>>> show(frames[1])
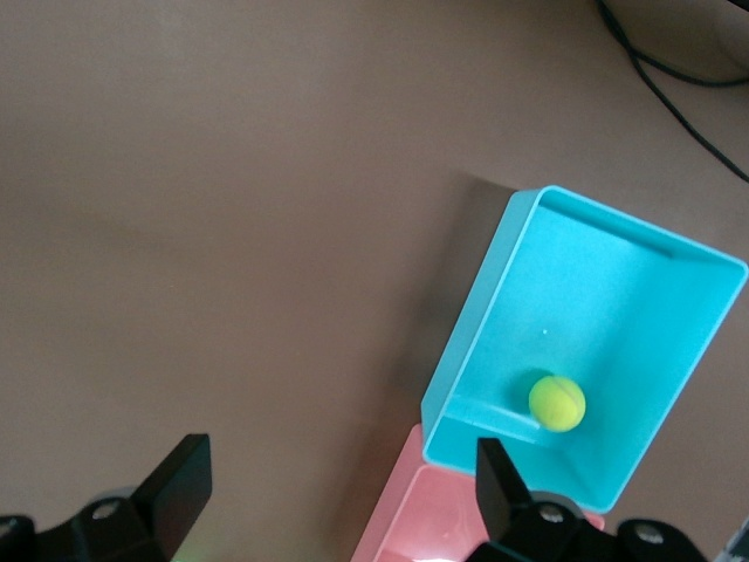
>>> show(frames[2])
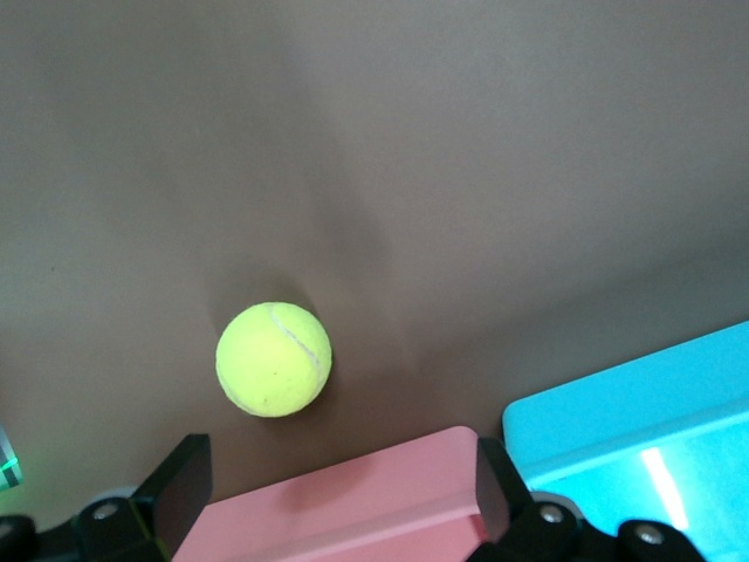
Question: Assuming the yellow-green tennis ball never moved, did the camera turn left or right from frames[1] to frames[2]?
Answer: right

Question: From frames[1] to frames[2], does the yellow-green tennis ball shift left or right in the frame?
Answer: left

